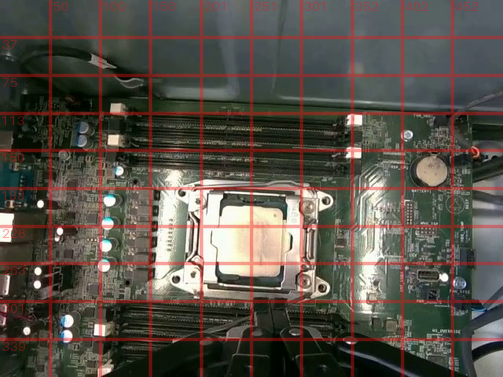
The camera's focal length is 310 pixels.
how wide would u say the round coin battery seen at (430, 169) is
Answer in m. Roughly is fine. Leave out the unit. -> 0.02
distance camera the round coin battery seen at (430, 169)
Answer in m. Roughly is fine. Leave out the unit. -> 0.20
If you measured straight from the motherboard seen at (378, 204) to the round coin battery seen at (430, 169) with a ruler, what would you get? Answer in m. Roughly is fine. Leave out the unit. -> 0.04
